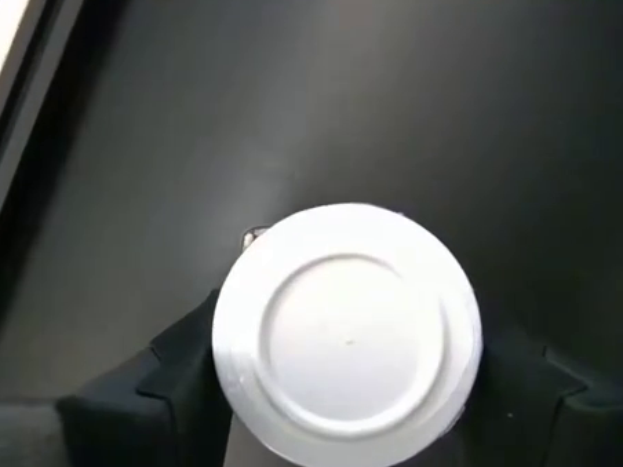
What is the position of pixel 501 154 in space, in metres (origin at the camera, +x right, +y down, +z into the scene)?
(0.078, -0.032, 0.188)

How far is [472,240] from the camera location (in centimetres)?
18.6

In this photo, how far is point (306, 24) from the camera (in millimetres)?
187

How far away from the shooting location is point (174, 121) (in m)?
0.18

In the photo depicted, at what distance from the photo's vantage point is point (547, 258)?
0.612 ft

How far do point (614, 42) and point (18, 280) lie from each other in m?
0.27

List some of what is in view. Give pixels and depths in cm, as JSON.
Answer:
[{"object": "white cap", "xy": [257, 396], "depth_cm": 6.8}]

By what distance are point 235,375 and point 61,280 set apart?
14.0cm

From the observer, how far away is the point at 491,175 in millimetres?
187

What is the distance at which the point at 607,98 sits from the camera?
0.626ft

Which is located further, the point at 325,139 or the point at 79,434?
the point at 325,139

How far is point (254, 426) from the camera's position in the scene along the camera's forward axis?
0.224ft

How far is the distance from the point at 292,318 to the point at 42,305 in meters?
0.15

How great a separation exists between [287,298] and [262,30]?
0.15m

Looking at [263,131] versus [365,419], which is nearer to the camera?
[365,419]

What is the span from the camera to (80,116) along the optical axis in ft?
0.59

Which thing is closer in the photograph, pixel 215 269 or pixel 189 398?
pixel 189 398

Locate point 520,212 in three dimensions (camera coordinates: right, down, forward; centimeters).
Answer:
(8.5, -0.8, 18.7)
